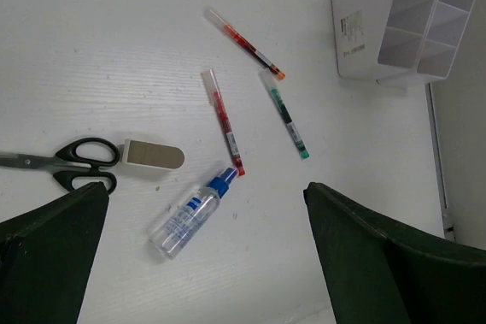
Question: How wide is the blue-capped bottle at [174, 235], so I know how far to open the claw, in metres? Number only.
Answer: 0.030

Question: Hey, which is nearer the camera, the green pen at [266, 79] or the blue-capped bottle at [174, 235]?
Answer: blue-capped bottle

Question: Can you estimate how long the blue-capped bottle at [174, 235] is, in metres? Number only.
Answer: 0.129

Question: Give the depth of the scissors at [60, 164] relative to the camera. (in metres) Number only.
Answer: 0.333

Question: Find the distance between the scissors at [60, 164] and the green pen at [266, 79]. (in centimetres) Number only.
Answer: 28.8

